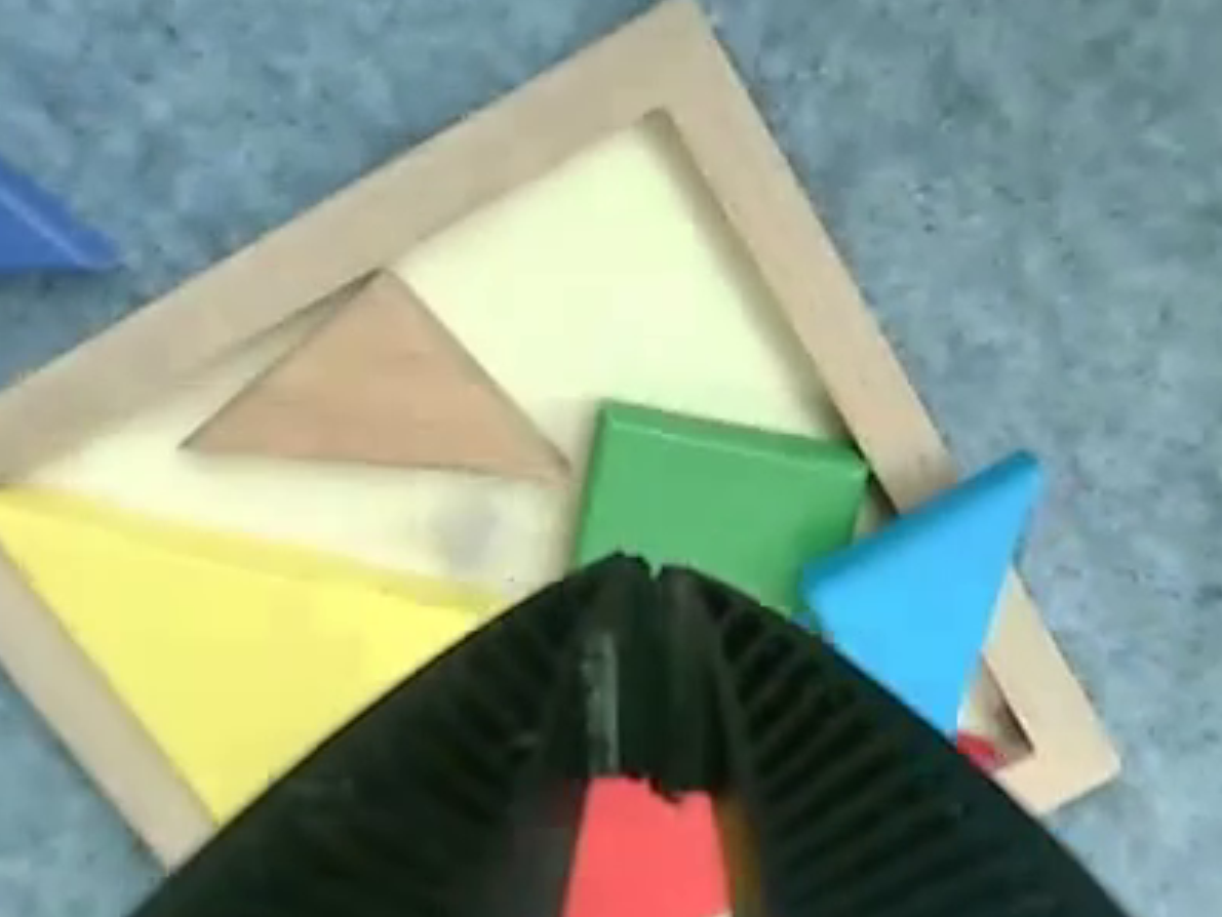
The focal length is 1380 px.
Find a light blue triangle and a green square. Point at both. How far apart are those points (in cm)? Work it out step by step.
Light blue triangle: at (906, 598), depth ≈ 17.7 cm
Green square: at (734, 503), depth ≈ 17.9 cm
Difference in the image plane ≈ 2.5 cm
Depth difference = 17.9 − 17.7 = 0.2 cm
Total distance = √(difference in the image plane² + depth difference²) = √(2.5² + 0.2²) = 2.5 cm
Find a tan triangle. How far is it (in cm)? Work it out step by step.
Position in the image: (380, 389)
Edge pixels: (376, 463), (393, 276)
Apparent size = √((393 − 376)² + (463 − 276)²) = 188 px
True size ≈ 2.4 cm
Distance = focal length × true size / apparent size = 1380 × 2.4 / 188 = 17.6 cm
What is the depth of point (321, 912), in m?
0.084
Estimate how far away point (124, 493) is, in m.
0.179
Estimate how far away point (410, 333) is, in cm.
17.2
